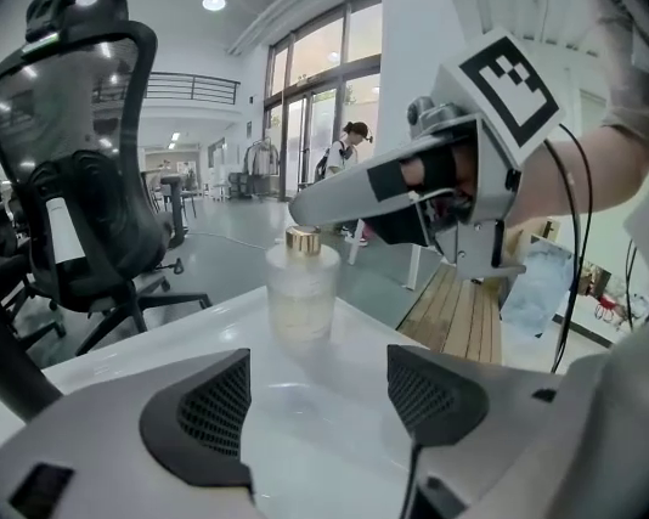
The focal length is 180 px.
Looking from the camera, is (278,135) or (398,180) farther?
(278,135)

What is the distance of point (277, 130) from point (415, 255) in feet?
14.085

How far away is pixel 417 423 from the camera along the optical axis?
4.6 cm

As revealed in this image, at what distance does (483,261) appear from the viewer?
0.127m

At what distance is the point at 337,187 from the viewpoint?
123mm

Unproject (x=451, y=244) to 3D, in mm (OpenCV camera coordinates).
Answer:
(101, -12, 130)

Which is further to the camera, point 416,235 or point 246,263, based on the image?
point 246,263

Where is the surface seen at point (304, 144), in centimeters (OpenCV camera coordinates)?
(-41.0, -238.5, 342.3)

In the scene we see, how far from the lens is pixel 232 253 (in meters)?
1.465

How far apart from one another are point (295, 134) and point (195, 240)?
3.160 metres

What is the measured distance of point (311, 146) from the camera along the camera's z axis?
335.8cm

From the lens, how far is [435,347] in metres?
0.843

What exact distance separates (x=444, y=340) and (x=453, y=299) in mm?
571

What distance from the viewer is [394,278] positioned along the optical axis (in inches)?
53.35

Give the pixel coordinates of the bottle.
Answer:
(303, 295)

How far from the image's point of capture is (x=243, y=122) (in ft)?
12.986

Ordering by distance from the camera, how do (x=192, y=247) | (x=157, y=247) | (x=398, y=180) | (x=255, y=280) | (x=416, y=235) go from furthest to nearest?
(x=192, y=247) > (x=255, y=280) > (x=157, y=247) > (x=416, y=235) > (x=398, y=180)
